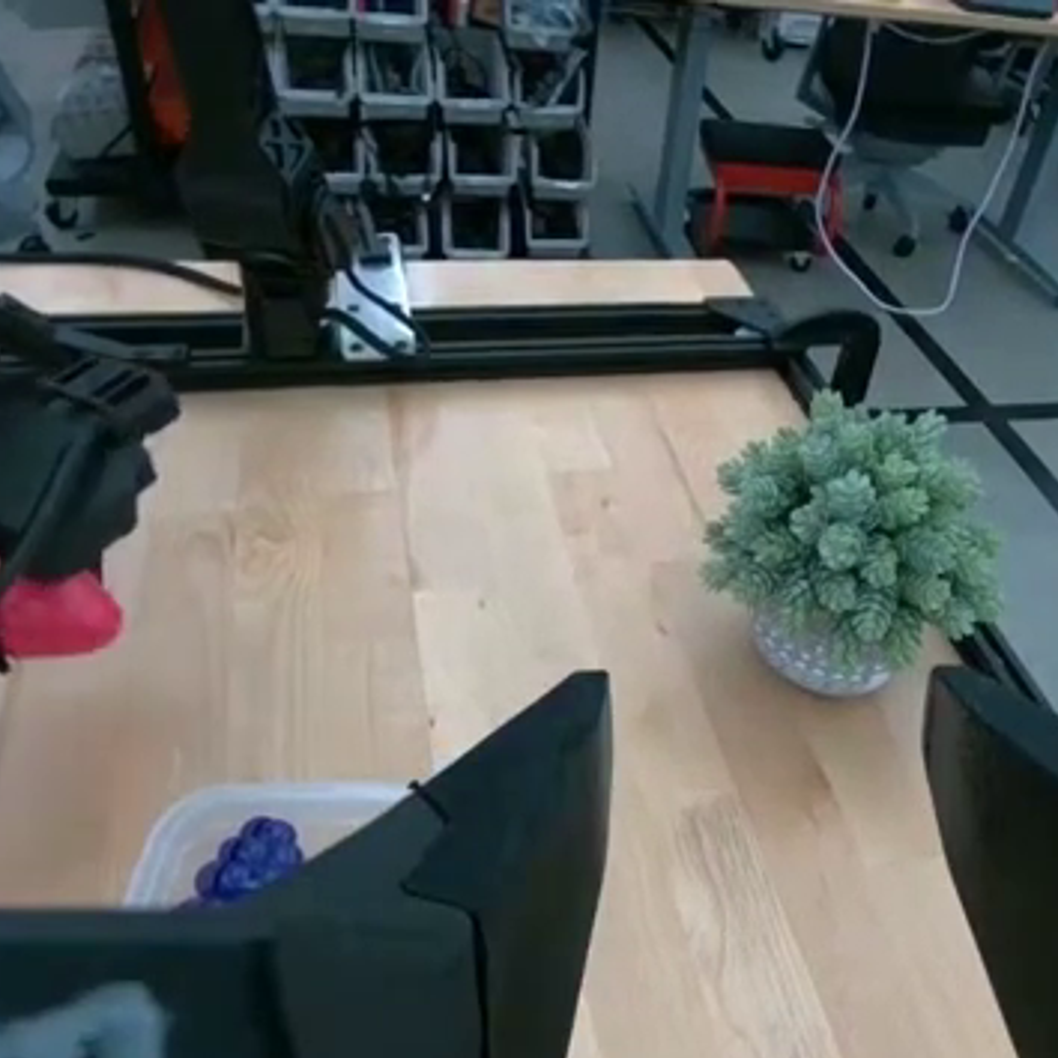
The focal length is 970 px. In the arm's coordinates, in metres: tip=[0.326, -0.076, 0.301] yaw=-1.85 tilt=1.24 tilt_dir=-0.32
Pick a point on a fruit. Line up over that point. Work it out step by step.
Fruit: pixel (52, 611)
Going straight down, the gripper lands: below the image
Gap right in the image ~ -0.232 m
Gap up in the image ~ 0.199 m
Image right, in the arm's axes = (cos(yaw), sin(yaw)) = (cos(-1.85), sin(-1.85)) = (-0.276, -0.961)
Image up, in the arm's axes = (-sin(yaw), cos(yaw)) = (0.961, -0.276)
Move = gap right * image right + gap up * image up = -0.232 * (-0.276, -0.961) + 0.199 * (0.961, -0.276) = (0.255, 0.168) m
New position = tip + move = (0.326, -0.076) + (0.255, 0.168) = (0.581, 0.092) m
Distance to move = sqrt(0.255**2 + 0.168**2) = 0.305 m
Already lined up (within 0.02 m)? 0.305 >= 0.02, so no
